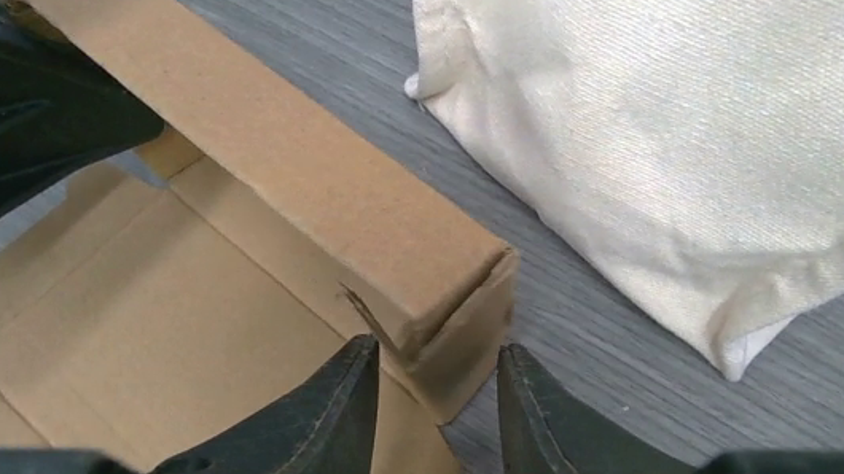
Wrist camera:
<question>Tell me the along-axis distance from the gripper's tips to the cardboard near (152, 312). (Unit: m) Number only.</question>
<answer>0.039</answer>
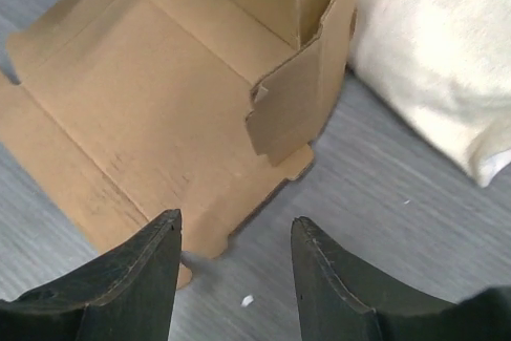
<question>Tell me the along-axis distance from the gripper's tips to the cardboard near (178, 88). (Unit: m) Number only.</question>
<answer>0.079</answer>
